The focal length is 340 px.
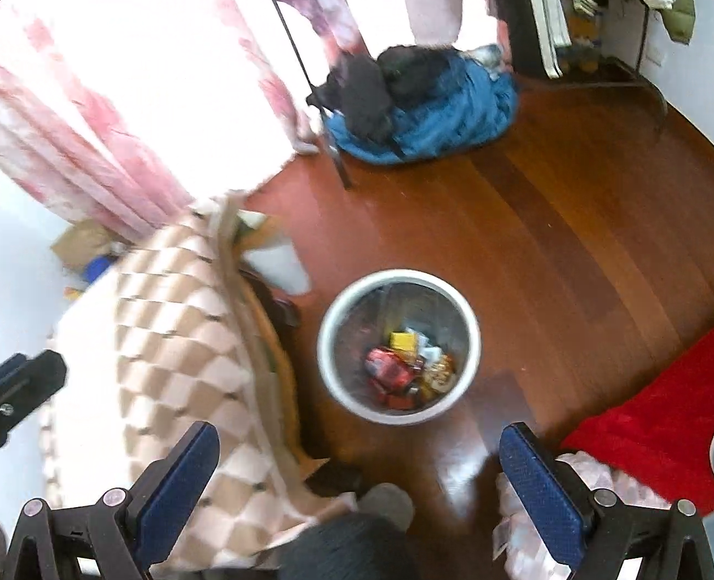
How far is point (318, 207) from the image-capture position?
105.9 centimetres

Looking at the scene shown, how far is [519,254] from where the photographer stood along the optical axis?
80.4 cm

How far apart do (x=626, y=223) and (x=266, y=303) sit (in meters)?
1.035

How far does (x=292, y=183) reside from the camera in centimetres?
115.3

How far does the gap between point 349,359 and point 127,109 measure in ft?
3.297

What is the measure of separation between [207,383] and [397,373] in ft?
1.194

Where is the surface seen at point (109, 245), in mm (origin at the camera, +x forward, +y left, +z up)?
(1085, 990, 209)

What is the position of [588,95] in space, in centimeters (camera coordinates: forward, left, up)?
(100.1, -96.5, 86.2)

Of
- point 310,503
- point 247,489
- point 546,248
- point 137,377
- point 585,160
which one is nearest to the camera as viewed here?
point 247,489

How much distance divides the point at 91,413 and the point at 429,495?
0.699 meters

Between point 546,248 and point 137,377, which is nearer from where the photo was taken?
point 137,377

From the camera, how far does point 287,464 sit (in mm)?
400

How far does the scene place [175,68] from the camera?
0.714 metres

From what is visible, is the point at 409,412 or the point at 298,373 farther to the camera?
the point at 298,373

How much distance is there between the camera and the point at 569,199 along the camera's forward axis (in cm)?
83.2

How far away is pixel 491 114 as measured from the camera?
0.862 meters

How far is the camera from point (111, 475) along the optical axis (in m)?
0.361

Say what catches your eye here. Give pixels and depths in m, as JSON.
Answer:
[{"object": "can", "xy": [389, 370], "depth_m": 0.636}]
